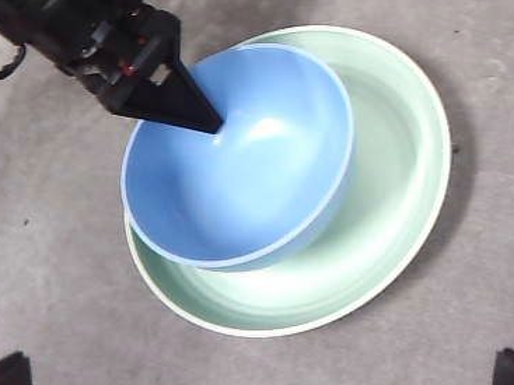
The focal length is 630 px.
Q1. Ignoring left-right and up-down, how far ahead of the fingers along the approach axis is the green plate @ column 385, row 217?
A1. 22.6 cm.

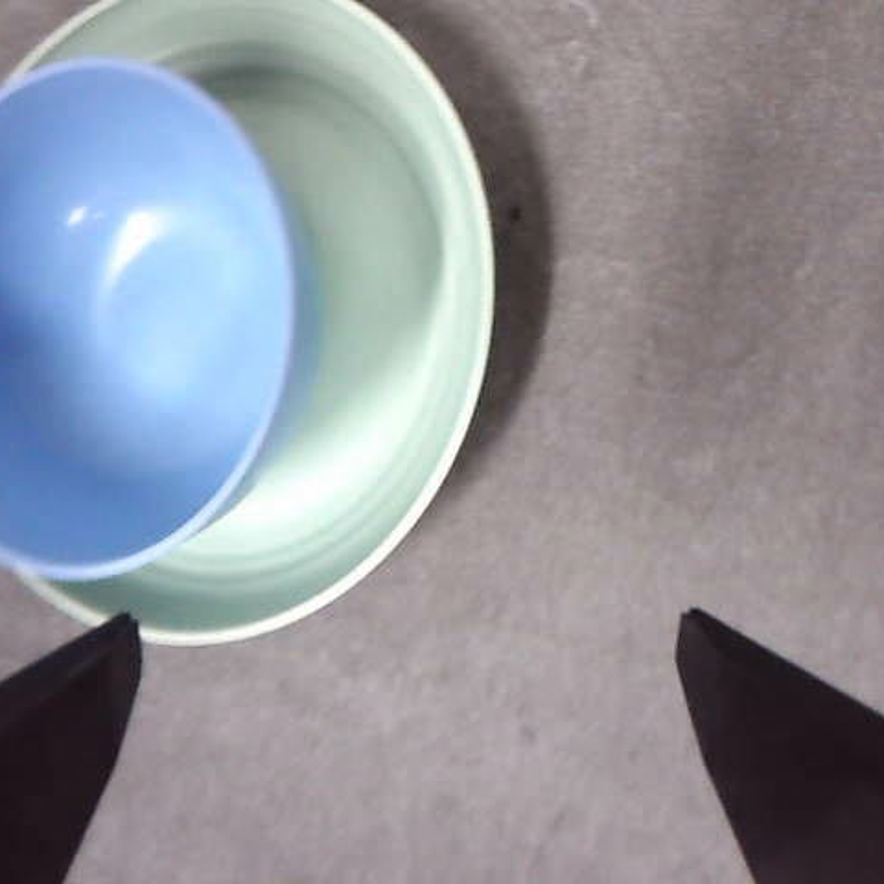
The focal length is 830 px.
Q2. Ignoring left-right and up-down, how far ahead of the fingers along the approach axis is the green plate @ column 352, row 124?
A2. 17.0 cm.

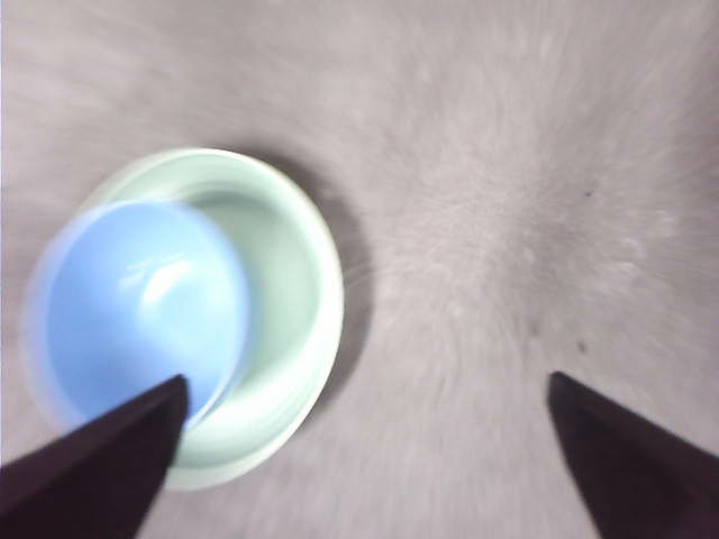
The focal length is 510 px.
Q3. Ignoring left-right and up-down, how far ahead of the fingers along the approach axis is the green plate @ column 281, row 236?
A3. 17.7 cm.

